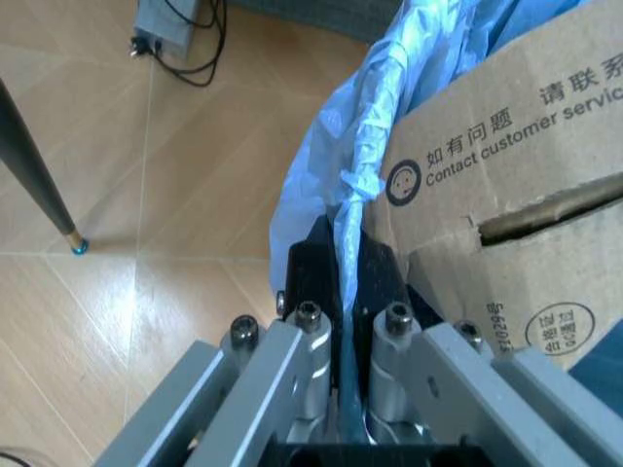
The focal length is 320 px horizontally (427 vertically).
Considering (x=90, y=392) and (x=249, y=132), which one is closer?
(x=90, y=392)

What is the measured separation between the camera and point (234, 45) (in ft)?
3.151

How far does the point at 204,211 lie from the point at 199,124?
19.2 cm

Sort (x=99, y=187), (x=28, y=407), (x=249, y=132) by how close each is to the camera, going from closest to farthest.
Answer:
(x=28, y=407) → (x=99, y=187) → (x=249, y=132)

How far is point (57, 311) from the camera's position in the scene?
27.93 inches

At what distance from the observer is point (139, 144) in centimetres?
82.8

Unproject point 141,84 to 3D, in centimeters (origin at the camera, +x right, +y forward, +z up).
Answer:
(-45.8, 85.8, 30.6)

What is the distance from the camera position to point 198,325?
78.9 cm

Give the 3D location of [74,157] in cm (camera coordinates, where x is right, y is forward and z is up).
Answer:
(-58.2, 77.8, 14.3)

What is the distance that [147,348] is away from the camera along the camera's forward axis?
748 millimetres

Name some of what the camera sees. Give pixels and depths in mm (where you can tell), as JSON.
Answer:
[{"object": "blue bag", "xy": [355, 185]}, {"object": "cardboard box", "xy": [506, 195], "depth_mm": 117}]

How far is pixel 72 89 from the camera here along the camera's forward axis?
0.807 metres

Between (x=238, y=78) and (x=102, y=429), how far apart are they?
75.7 cm

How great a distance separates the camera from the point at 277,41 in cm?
100.7

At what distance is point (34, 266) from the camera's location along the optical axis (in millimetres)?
712

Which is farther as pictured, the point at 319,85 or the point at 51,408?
the point at 319,85

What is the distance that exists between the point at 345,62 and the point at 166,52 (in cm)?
55.0

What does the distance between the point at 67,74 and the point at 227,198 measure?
46.4cm
